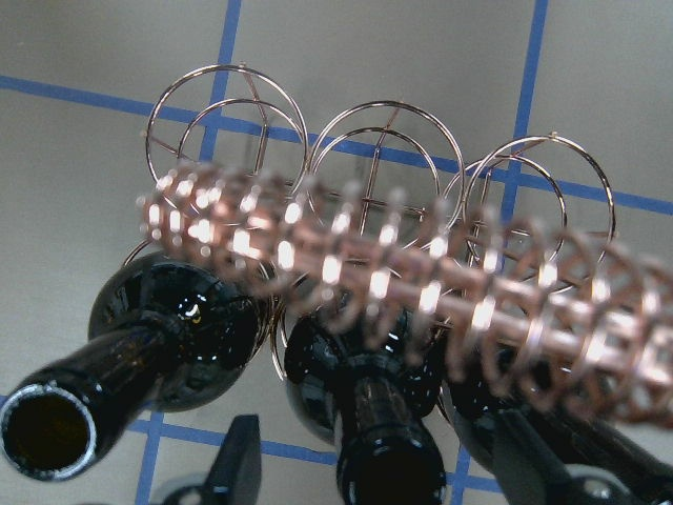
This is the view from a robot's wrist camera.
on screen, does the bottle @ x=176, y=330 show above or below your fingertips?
above
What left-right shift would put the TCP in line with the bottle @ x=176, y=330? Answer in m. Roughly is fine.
0.07 m to the left
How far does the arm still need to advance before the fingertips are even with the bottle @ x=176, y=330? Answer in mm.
~27 mm
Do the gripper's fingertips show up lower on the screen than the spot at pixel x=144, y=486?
no
